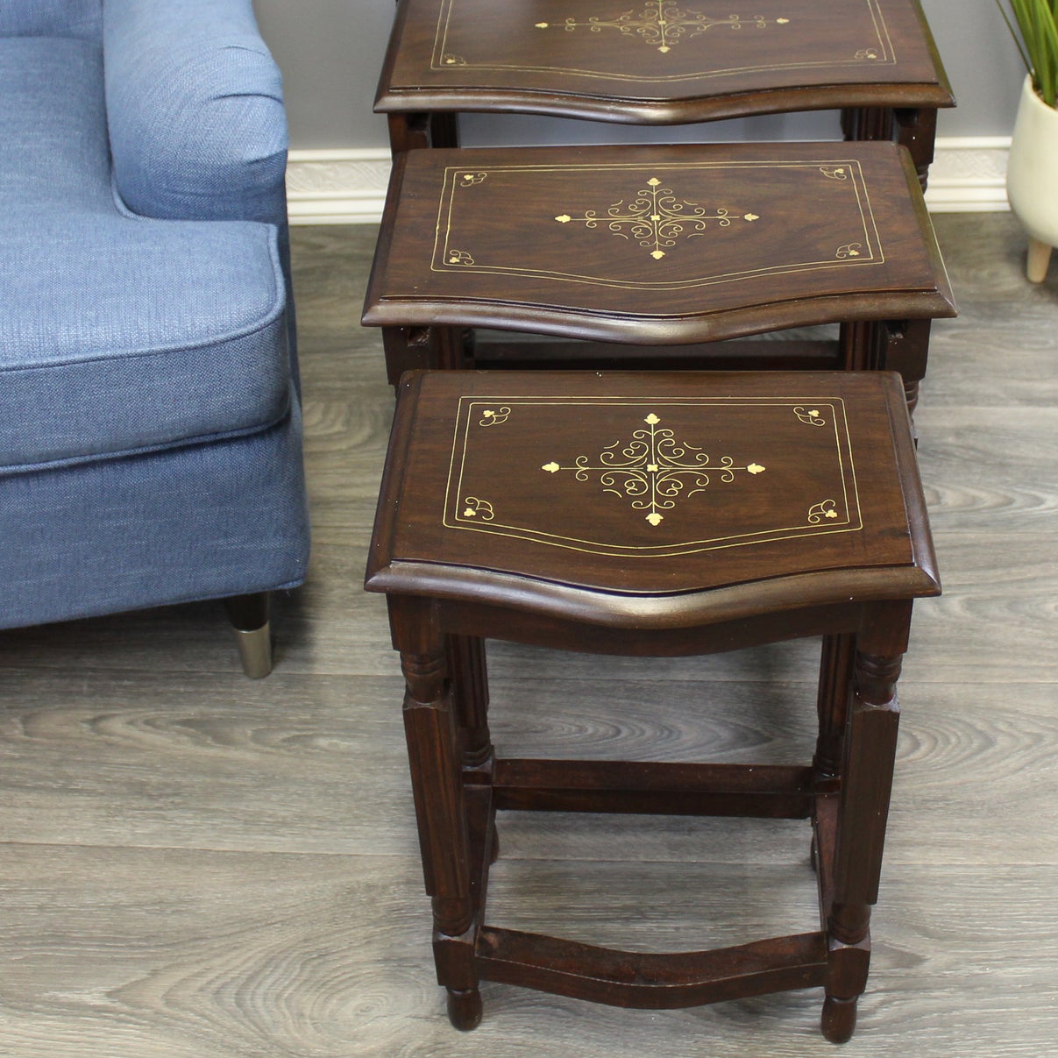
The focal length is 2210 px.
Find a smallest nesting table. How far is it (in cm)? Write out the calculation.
Location: (650, 585)
Opposite edges: (645, 377), (660, 1005)
Size in the image = √((660 − 645)² + (1005 − 377)²) = 628 px
Physical size ≈ 39.1 cm
Depth = focal length × physical size / size in the image = 2210 × 39.1 / 628 = 137.6 cm
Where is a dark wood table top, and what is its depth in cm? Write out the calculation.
Location: (657, 238)
Opposite edges: (379, 244), (931, 238)
Size in the image = √((931 − 379)² + (244 − 238)²) = 552 px
Physical size ≈ 37.9 cm
Depth = focal length × physical size / size in the image = 2210 × 37.9 / 552 = 151.7 cm
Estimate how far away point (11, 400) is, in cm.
153.1
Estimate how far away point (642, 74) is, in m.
1.66
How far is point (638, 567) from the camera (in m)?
1.31
